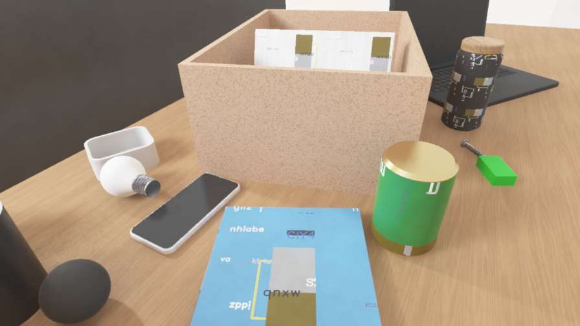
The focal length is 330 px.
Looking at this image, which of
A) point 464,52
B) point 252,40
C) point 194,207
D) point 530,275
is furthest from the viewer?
point 252,40

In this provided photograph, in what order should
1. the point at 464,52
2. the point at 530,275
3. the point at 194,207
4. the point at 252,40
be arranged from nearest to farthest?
the point at 530,275 < the point at 194,207 < the point at 464,52 < the point at 252,40

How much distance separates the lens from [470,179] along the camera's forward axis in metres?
0.486

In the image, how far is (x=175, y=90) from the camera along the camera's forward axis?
1173 mm

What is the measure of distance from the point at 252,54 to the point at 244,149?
10.56 inches

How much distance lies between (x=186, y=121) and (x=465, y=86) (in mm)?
514

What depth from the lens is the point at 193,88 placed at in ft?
1.412

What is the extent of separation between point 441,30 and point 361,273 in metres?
0.729

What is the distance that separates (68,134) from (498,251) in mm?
967

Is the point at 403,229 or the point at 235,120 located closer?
the point at 403,229

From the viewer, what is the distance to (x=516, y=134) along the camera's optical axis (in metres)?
0.592

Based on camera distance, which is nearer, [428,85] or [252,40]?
[428,85]

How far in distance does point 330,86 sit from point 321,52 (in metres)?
0.158

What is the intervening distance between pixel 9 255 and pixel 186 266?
0.155m

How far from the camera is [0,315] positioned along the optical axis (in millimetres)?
298

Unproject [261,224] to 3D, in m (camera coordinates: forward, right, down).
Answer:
(0.395, -0.034, 0.073)

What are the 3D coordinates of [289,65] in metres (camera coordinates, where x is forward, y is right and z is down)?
(0.538, -0.002, -0.157)

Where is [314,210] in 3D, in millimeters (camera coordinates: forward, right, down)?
(414, 31, 59)

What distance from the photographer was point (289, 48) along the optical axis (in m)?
0.532

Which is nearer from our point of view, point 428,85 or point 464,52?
point 428,85

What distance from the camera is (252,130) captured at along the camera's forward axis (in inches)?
17.56

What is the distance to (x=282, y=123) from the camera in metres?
0.430

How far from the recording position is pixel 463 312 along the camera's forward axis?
0.315 metres
